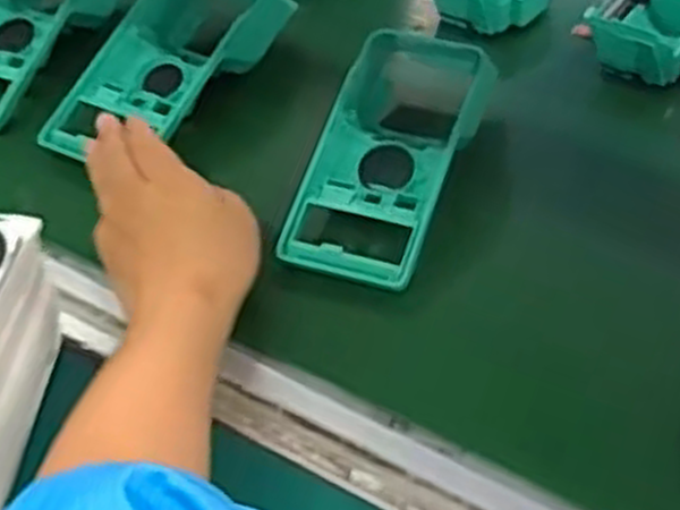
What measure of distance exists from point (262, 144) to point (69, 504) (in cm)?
36.0

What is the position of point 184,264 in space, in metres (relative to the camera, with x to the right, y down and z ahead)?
(-0.076, 0.004, 0.473)

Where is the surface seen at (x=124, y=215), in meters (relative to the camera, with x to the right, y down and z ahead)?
(-0.116, -0.022, 0.521)

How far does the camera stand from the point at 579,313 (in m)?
0.497

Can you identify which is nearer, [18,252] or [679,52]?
[18,252]

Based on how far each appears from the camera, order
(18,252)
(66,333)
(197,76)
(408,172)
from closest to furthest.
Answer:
(18,252) → (66,333) → (408,172) → (197,76)

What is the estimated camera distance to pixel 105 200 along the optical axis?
21.32 inches

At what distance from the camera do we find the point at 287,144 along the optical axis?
64.1 cm

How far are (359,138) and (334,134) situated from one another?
1.7 centimetres

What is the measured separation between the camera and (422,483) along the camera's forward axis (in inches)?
17.06

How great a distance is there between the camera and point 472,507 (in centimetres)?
42.2

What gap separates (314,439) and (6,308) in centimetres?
15.2

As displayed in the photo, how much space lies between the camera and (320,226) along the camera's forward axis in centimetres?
56.4

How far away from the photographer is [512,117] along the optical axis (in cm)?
59.5

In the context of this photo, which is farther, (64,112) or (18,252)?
(64,112)

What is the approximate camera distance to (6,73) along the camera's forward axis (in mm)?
662

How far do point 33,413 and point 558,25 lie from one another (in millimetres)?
447

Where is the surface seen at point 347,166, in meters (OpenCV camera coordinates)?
(0.006, -0.055, 0.561)

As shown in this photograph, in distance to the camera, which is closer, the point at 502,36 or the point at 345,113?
the point at 345,113

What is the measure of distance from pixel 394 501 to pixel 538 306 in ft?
0.477

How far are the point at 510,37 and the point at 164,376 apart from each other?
0.379 m

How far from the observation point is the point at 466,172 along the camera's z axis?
0.569 metres

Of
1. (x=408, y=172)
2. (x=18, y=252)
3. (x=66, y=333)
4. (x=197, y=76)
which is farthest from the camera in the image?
(x=197, y=76)
